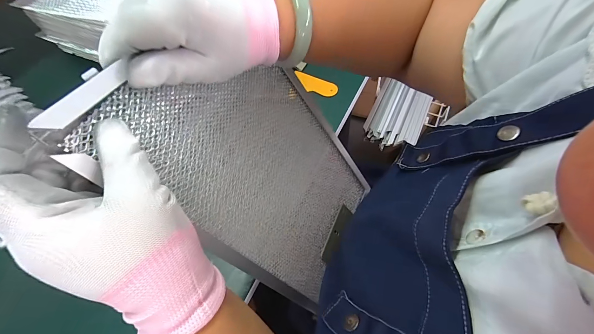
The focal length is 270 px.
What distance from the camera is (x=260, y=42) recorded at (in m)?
0.211

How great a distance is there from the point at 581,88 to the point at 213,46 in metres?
0.242

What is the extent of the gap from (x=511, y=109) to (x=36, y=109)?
682 mm

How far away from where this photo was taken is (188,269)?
16.4cm

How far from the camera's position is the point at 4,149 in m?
0.138

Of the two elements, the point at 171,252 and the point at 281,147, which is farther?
the point at 281,147

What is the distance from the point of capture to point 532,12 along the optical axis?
201mm

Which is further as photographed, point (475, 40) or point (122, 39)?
point (475, 40)

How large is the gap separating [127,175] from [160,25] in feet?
0.307

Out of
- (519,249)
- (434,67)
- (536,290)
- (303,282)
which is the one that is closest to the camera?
(536,290)

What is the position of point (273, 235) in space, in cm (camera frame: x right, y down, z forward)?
(-2.5, 7.4, 29.7)

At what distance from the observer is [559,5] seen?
0.188 meters

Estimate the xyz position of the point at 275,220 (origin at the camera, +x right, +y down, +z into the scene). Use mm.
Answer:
(-22, 58, 298)

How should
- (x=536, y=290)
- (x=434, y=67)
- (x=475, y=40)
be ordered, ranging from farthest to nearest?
(x=434, y=67) → (x=475, y=40) → (x=536, y=290)

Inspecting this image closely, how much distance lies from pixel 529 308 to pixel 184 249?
0.185m

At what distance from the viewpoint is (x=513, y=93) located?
0.212 m

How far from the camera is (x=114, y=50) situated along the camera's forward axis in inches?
7.06

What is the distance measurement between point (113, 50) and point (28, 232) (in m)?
0.115

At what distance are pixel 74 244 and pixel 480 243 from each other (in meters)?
0.235

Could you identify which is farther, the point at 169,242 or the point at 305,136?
the point at 305,136

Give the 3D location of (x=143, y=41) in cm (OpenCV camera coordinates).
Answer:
(-9.7, -8.0, 17.8)

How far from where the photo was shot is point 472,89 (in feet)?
0.806

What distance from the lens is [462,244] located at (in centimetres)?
18.9
